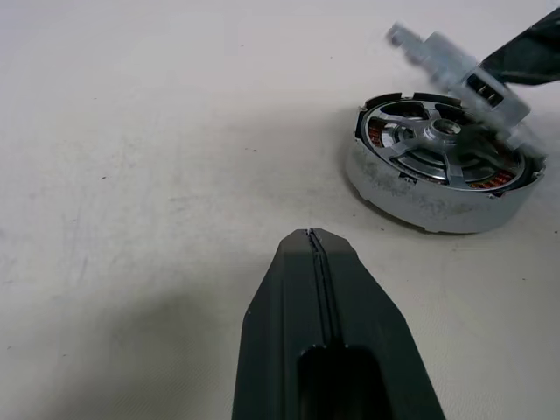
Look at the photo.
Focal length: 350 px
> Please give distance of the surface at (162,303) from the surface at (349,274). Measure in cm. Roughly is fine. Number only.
9
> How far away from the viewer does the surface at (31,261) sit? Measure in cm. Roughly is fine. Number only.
14
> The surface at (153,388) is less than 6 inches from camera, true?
yes
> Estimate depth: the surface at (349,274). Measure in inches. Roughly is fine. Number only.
3
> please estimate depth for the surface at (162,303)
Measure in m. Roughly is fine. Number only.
0.13
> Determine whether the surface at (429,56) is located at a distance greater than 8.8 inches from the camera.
no
